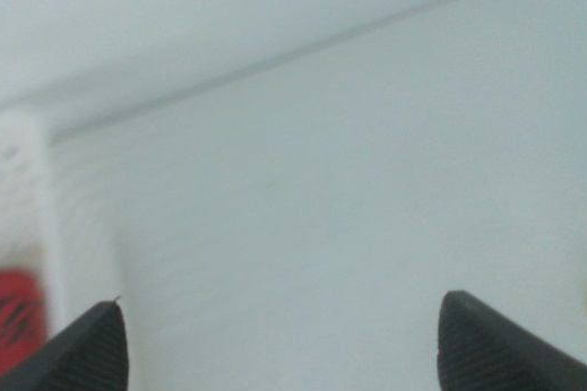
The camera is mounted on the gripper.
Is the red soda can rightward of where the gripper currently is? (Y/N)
N
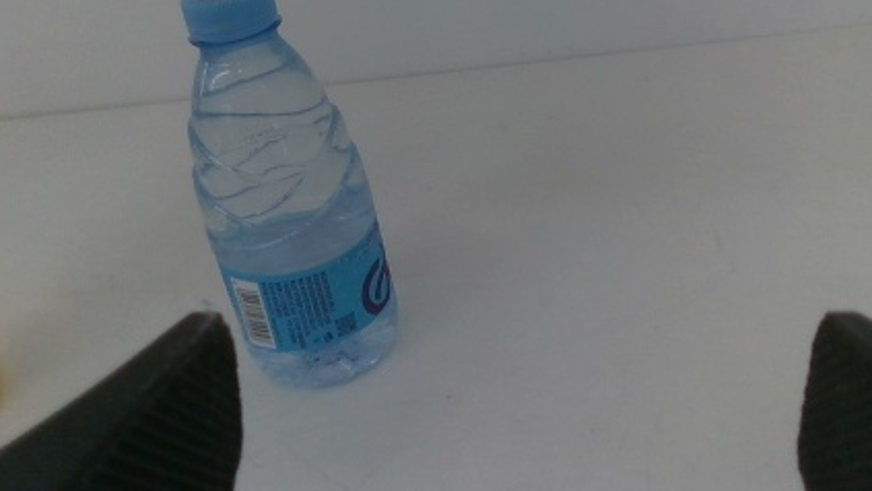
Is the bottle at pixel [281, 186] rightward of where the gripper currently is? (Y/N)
N
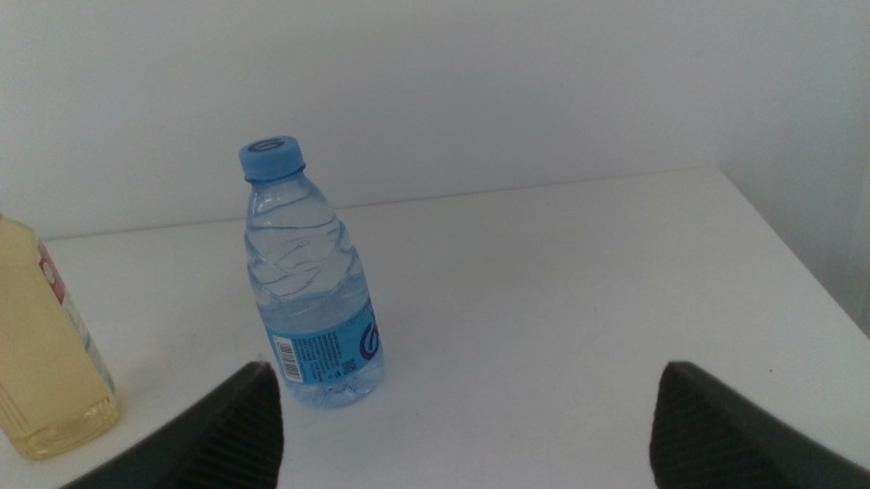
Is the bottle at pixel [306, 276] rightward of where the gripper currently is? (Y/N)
N
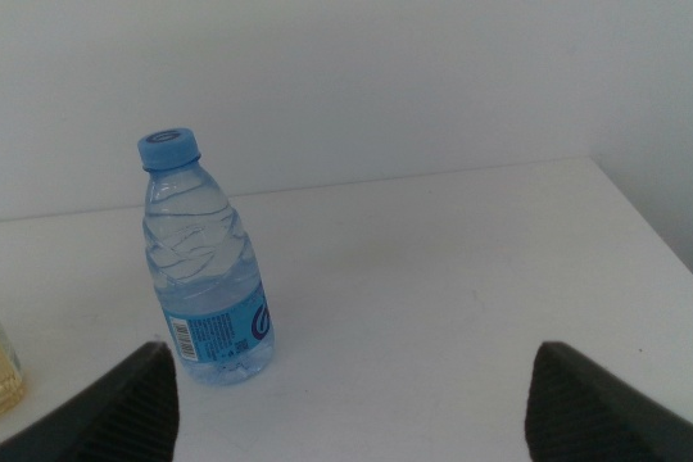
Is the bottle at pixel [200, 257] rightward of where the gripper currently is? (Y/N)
N
